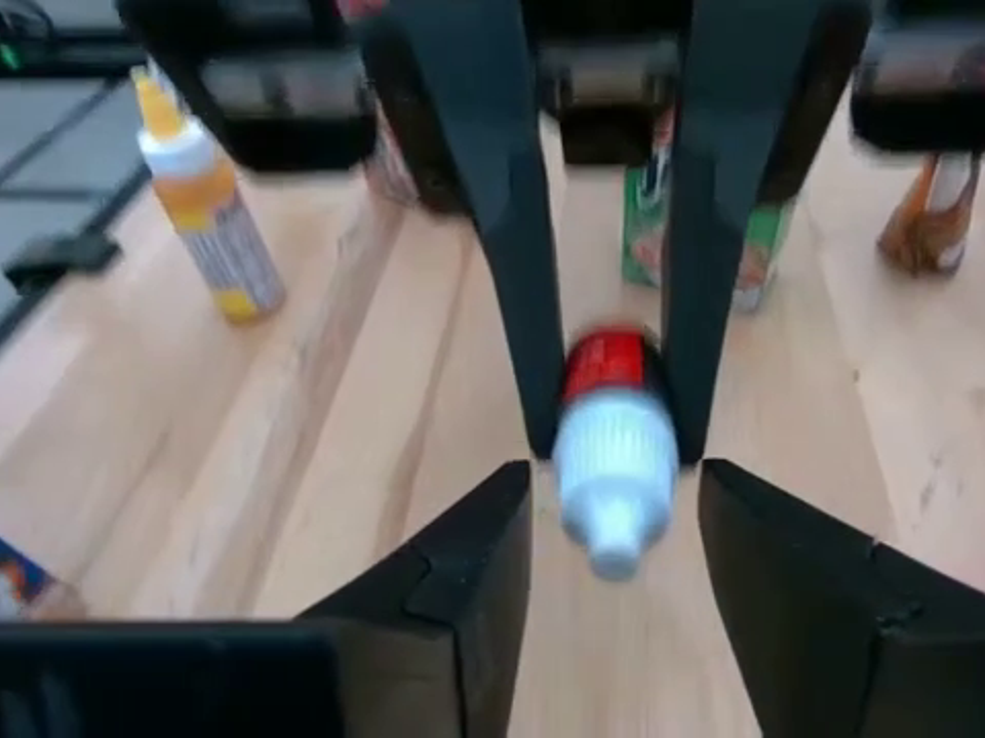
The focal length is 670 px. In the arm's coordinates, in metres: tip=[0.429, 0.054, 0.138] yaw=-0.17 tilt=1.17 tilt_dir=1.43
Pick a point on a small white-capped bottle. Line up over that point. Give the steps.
Small white-capped bottle: pixel (616, 443)
Where the gripper would land: (613, 487)
Gap right in the image ≈ -0.001 m
Gap up in the image ≈ -0.007 m, after correcting for the viewing angle (in raw pixels, the point is above the landing spot)
Image right, in the arm's axes = (cos(yaw), sin(yaw)) = (cos(-0.17), sin(-0.17)) = (0.986, -0.169)
Image up, in the arm's axes = (-sin(yaw), cos(yaw)) = (0.169, 0.986)
Move = gap right · image right + gap up · image up = -0.001 · (0.986, -0.169) + (-0.007) · (0.169, 0.986) = (-0.002, -0.007) m
New position = tip + move = (0.429, 0.054) + (-0.002, -0.007) = (0.427, 0.047) m
Length of the move = √((-0.002)² + (-0.007)²) = 0.007 m
Lined up before the move (within 0.02 m)? 0.007 < 0.02, so yes
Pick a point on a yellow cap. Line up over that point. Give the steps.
Yellow cap: pixel (165, 121)
Where the gripper would land: (613, 487)
Gap right in the image ≈ -0.174 m
Gap up in the image ≈ 0.206 m
Image right, in the arm's axes = (cos(yaw), sin(yaw)) = (cos(-0.17), sin(-0.17)) = (0.986, -0.169)
Image up, in the arm's axes = (-sin(yaw), cos(yaw)) = (0.169, 0.986)
Move = gap right · image right + gap up · image up = -0.174 · (0.986, -0.169) + 0.206 · (0.169, 0.986) = (-0.137, 0.233) m
New position = tip + move = (0.429, 0.054) + (-0.137, 0.233) = (0.292, 0.287) m
Length of the move = √((-0.137)² + 0.233²) = 0.270 m
Lined up before the move (within 0.02 m)? 0.270 ≥ 0.02, so no
